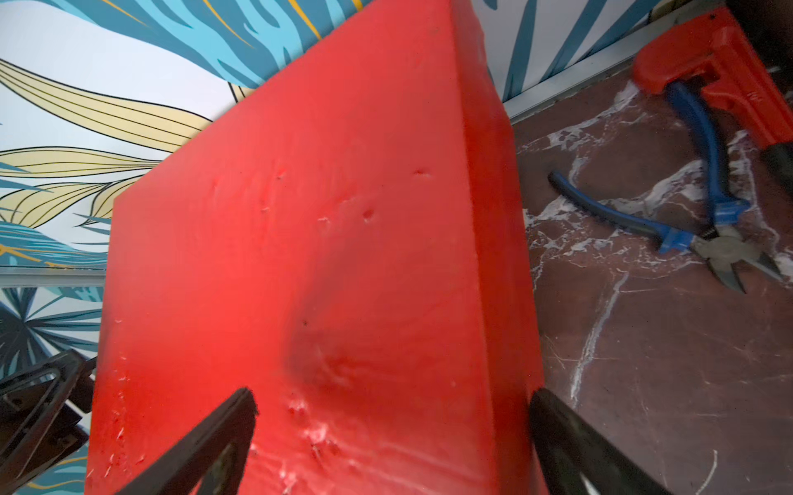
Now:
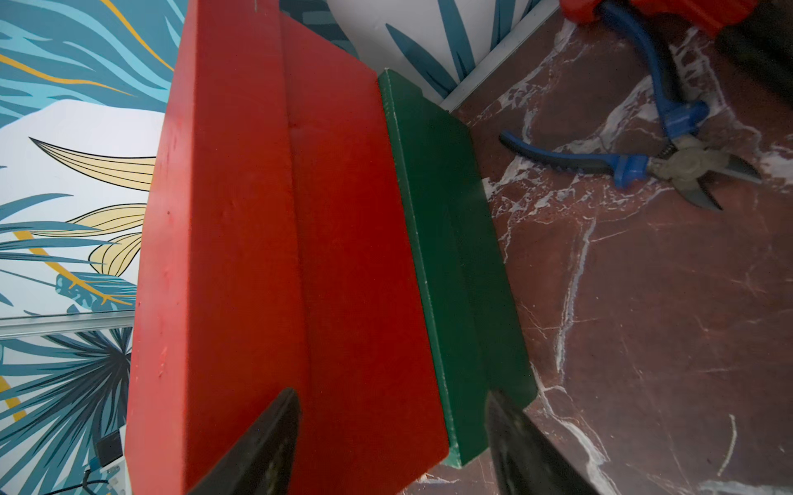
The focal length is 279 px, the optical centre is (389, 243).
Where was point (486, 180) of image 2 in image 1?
[525, 210]
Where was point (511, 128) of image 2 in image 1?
[560, 169]
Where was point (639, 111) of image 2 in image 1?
[683, 188]
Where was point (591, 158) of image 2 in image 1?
[642, 222]
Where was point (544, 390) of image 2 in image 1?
hidden
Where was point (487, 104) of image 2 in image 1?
[536, 137]
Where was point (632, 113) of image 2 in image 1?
[677, 189]
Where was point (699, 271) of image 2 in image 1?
[710, 335]
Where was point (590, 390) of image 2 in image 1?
[599, 417]
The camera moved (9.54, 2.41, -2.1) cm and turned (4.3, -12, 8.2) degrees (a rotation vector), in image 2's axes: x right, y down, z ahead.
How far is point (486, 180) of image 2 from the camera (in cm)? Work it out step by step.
In image 1: (525, 210)
Lens distortion: small
With the camera's turn undone = (525, 210) rotated by (-4.3, 12, -8.2) degrees = (599, 202)
Parallax in x = 599 - 486 = 113 px
Pixels from centre = 599 - 389 = 210 px
Depth = (focal length * move right - pixels from centre * move ahead) / parallax = (279 * 9.54 - 210 * (-2.1)) / 113 = (2661.66 - (-441)) / 113 = 3102.66 / 113 = 27.5 cm
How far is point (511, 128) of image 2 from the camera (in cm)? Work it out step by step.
In image 1: (560, 169)
Lens distortion: small
With the camera's turn undone = (560, 169) rotated by (-4.3, 12, -8.2) degrees = (634, 149)
Parallax in x = 634 - 511 = 123 px
Pixels from centre = 634 - 389 = 245 px
Depth = (focal length * move right - pixels from centre * move ahead) / parallax = (279 * 9.54 - 245 * (-2.1)) / 123 = (2661.66 - (-514.5)) / 123 = 3176.16 / 123 = 25.8 cm
